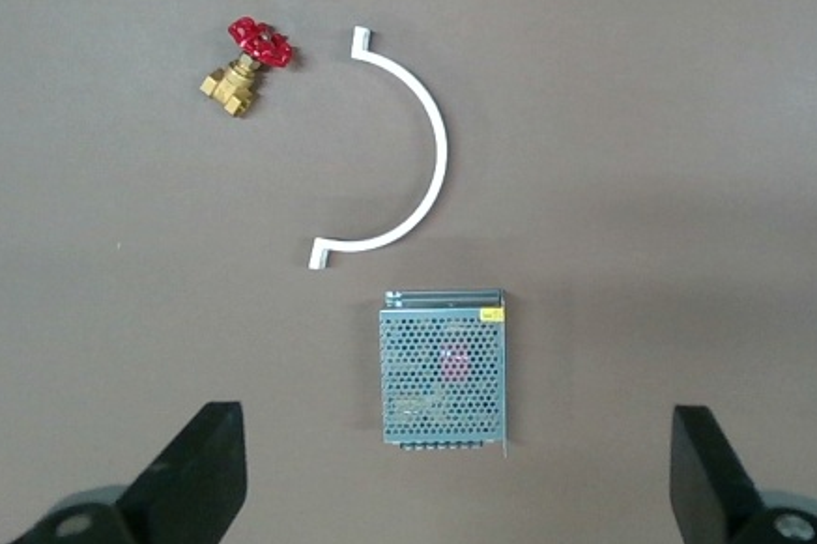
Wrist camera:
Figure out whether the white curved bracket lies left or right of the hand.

left

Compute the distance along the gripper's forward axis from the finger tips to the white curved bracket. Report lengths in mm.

roughly 413 mm

